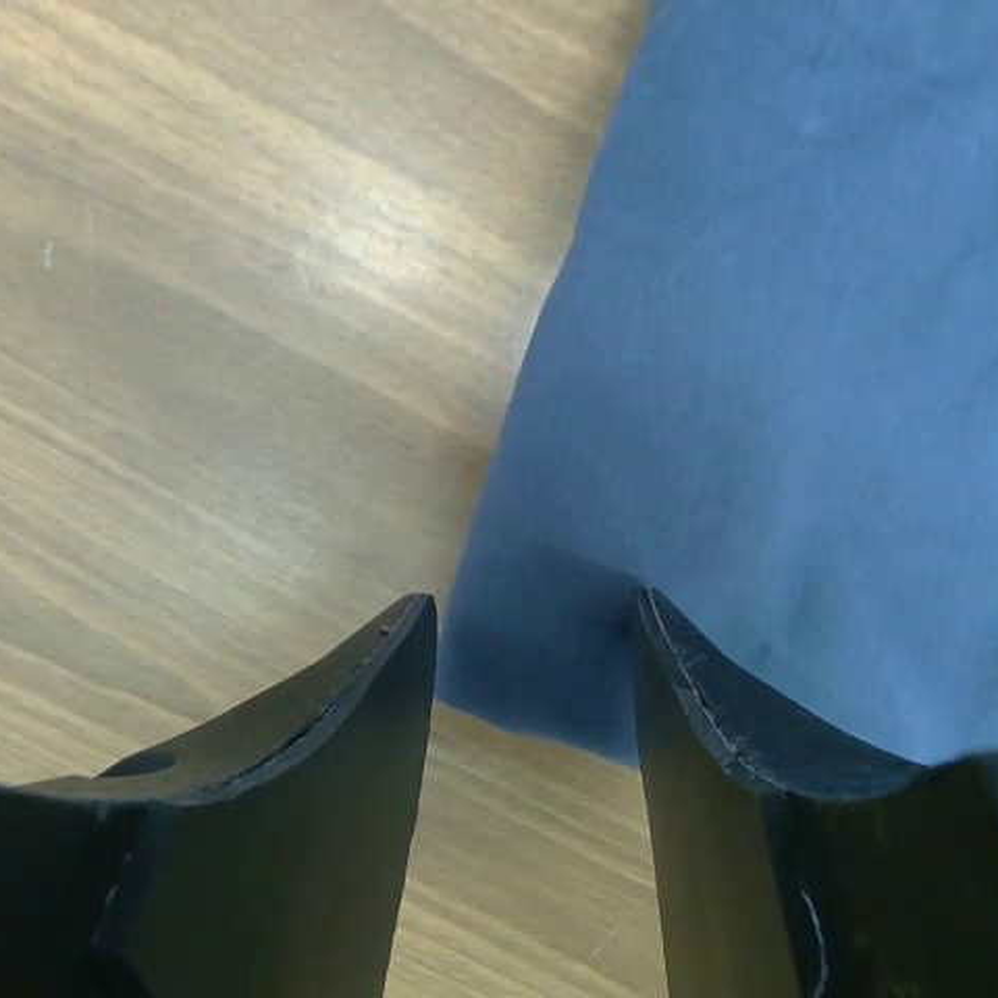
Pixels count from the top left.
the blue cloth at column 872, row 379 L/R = right
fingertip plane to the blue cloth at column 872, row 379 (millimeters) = 37
